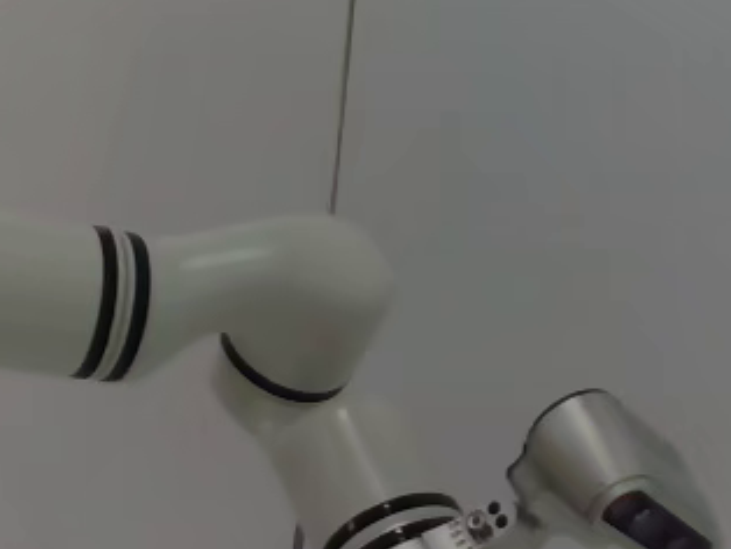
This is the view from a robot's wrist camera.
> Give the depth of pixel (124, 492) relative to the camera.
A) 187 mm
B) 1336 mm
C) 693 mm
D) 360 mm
C) 693 mm
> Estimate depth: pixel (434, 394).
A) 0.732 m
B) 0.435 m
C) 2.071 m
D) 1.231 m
A) 0.732 m
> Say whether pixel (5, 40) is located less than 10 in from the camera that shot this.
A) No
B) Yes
A) No
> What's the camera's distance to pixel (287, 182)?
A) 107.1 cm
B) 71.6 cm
B) 71.6 cm
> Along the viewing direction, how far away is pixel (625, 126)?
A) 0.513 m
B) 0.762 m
B) 0.762 m
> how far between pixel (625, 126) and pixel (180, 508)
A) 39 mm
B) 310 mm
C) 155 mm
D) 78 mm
B) 310 mm
